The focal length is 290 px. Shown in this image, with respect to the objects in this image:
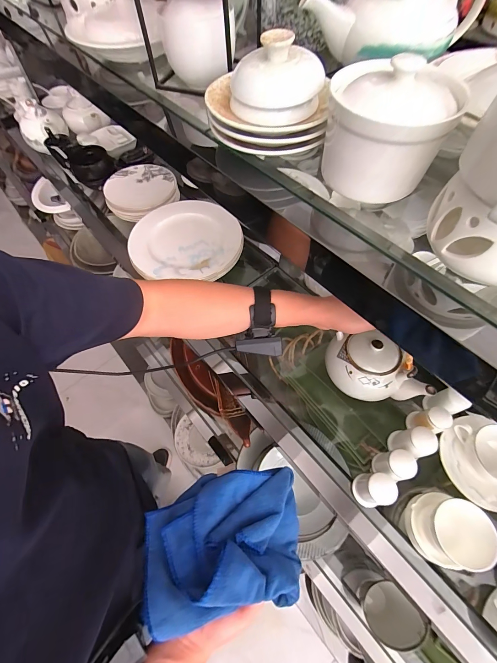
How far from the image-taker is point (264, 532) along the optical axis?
369mm

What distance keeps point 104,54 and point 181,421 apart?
1126mm

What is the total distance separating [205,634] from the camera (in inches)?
13.07

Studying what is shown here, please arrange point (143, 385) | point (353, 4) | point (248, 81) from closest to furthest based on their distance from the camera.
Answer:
point (248, 81), point (353, 4), point (143, 385)

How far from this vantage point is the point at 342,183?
291 millimetres

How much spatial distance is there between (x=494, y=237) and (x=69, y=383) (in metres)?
1.79

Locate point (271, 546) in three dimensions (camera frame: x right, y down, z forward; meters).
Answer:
(0.030, 0.279, 0.378)

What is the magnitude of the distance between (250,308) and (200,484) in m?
0.28

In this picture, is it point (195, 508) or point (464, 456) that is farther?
point (464, 456)

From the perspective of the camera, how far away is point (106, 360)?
165.8 cm

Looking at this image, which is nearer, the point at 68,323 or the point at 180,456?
the point at 68,323

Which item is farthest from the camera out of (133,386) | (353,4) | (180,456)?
(133,386)

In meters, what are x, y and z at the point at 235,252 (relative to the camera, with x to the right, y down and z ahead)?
(-0.028, -0.179, 0.657)

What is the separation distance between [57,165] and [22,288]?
3.292ft

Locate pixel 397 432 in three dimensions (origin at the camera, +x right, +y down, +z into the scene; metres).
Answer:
(0.259, 0.176, 0.504)

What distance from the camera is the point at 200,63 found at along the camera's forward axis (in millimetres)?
373

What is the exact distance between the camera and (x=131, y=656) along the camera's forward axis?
307 mm

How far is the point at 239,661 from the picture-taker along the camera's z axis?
1056 mm

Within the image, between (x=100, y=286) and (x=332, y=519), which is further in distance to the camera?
(x=332, y=519)

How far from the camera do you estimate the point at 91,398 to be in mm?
1569

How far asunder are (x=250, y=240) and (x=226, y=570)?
2.162 ft

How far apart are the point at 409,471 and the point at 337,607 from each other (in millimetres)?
518

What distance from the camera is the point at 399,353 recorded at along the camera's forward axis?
1.552 feet
